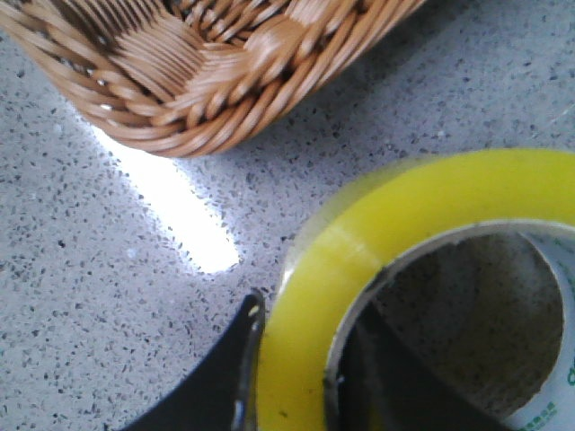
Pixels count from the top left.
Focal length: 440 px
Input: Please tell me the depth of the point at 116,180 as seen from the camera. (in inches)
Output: 7.0
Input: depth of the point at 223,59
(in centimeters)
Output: 12.9
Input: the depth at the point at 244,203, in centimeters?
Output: 17.7
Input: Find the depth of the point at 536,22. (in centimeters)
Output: 17.5
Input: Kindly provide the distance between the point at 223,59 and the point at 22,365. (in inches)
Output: 5.8
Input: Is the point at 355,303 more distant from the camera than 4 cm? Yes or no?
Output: yes
